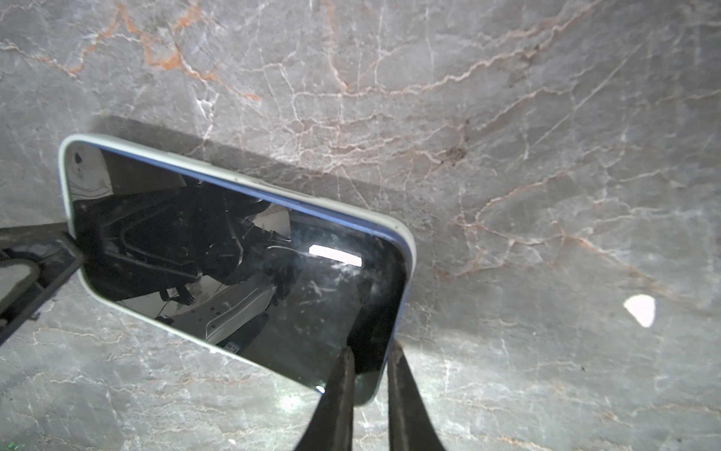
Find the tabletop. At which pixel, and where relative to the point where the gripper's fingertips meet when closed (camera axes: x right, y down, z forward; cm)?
(546, 176), offset (6.0, -6.3, -0.9)

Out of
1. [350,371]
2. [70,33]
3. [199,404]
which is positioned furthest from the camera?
[199,404]

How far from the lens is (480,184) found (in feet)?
0.293

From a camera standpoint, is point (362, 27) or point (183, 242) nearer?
point (362, 27)

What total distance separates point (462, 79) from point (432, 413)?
5.07 inches

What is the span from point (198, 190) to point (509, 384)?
0.144 metres

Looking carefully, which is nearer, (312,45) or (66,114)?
(312,45)

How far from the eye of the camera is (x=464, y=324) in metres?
0.102

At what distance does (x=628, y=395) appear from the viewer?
97 mm

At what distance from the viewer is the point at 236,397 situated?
135 mm

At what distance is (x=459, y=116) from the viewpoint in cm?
8.6

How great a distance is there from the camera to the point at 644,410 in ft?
0.320

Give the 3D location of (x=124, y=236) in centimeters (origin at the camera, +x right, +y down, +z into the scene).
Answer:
(-10.7, 0.8, 11.1)

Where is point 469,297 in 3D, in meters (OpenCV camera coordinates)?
(0.039, 0.029, 0.099)

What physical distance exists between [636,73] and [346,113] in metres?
0.089

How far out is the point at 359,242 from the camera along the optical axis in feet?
0.286

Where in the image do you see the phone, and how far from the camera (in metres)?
[234, 254], 0.101 metres

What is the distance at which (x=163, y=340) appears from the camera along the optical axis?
0.135 m
